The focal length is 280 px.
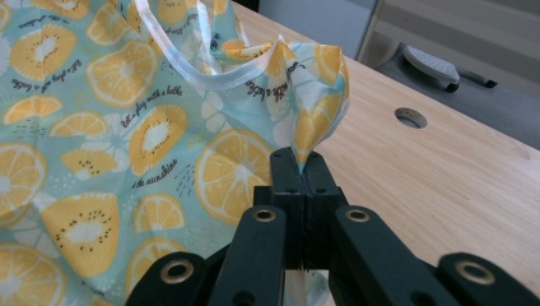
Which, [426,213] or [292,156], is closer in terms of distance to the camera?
[292,156]

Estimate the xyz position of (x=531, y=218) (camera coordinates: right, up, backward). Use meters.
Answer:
(0.298, -0.074, -0.312)

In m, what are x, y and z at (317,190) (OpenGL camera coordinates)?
(0.015, -0.011, -0.083)

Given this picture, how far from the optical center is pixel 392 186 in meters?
0.318

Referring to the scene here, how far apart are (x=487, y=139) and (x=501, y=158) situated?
1.52 inches

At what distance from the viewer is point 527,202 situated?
0.329 metres

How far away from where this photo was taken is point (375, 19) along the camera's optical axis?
1.284 meters

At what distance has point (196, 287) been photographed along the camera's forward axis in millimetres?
53

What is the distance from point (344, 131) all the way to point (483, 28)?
109.4 centimetres

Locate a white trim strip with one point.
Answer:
[210, 77]

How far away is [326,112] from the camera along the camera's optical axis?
109 millimetres

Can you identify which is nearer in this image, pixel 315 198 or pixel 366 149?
pixel 315 198

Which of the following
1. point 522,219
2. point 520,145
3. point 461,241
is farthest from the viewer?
point 520,145

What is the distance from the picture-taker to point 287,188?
0.084m

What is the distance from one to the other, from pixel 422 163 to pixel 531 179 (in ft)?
0.491

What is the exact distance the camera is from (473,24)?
3.511ft

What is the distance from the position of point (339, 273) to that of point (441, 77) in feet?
5.921

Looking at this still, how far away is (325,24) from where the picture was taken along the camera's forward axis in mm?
1433
